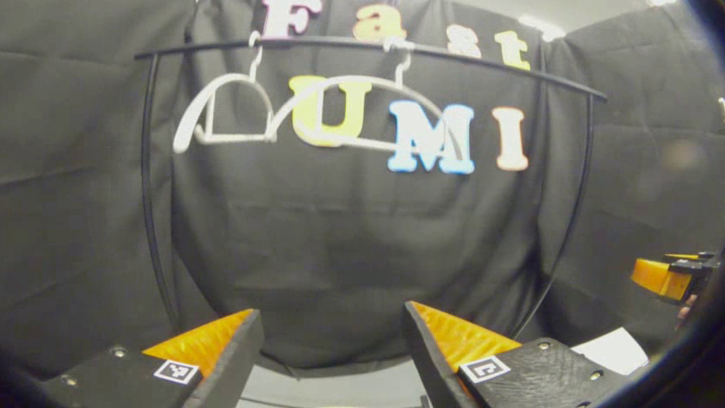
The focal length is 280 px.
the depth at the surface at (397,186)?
116.6 centimetres.
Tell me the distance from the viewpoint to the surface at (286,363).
134.6 centimetres.
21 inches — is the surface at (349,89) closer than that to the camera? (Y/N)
N.
